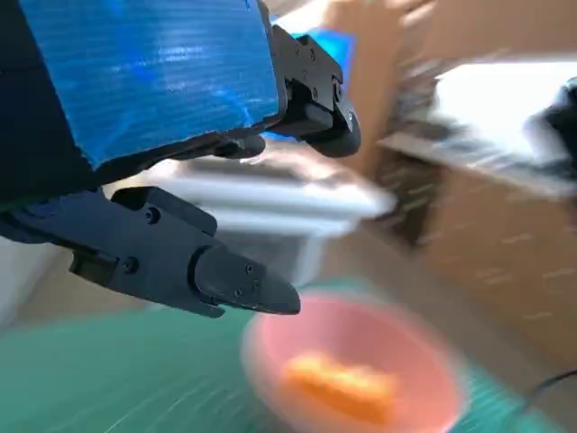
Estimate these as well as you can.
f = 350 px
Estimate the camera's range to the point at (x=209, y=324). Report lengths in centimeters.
47.6 centimeters.
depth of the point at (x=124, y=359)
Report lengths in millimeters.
386 millimeters.
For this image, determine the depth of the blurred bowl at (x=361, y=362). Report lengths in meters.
0.391 meters.
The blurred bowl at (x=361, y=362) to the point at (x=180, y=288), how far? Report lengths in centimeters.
34.5 centimeters.
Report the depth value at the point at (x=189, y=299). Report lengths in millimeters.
99 millimeters.
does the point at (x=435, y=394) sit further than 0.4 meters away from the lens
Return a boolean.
False
